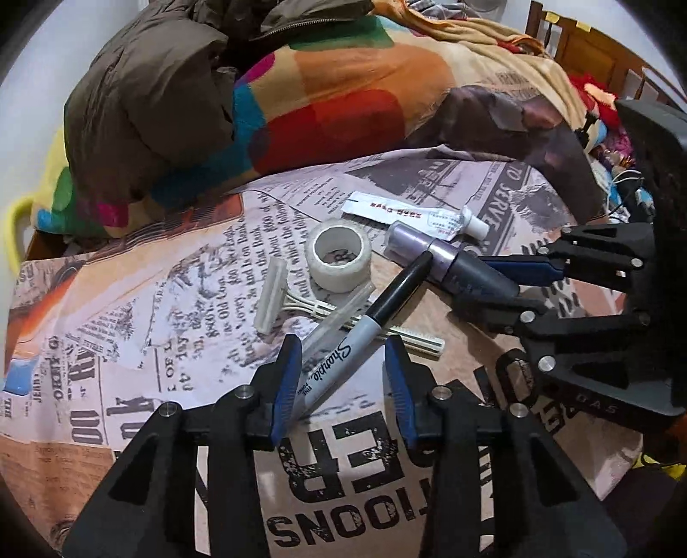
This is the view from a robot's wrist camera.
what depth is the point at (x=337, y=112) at I'd estimate 242 millimeters.
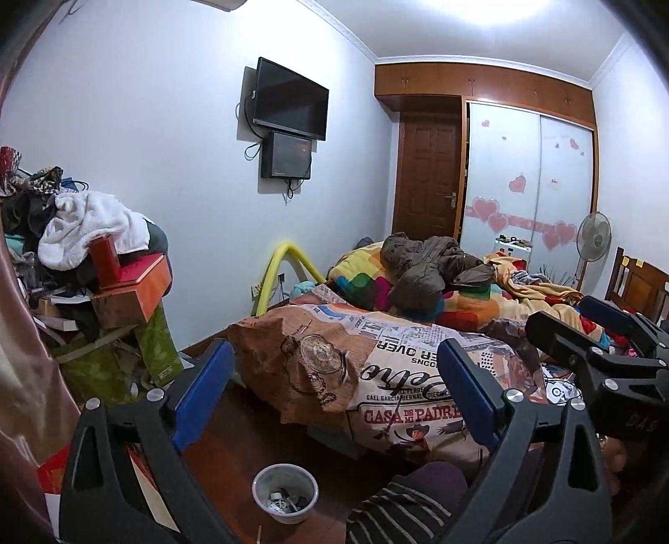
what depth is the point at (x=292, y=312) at I'd estimate 824 millimeters.
